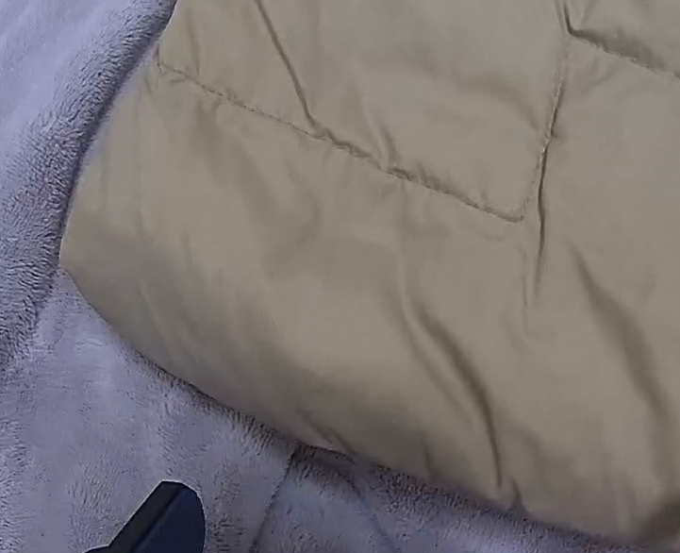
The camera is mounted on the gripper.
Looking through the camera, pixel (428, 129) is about 5.4 inches away.
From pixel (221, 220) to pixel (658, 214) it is 4.0 inches.
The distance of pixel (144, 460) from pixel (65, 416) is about 1.1 inches.
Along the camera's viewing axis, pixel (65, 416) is 6.0 inches out.
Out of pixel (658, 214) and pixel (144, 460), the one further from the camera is pixel (144, 460).
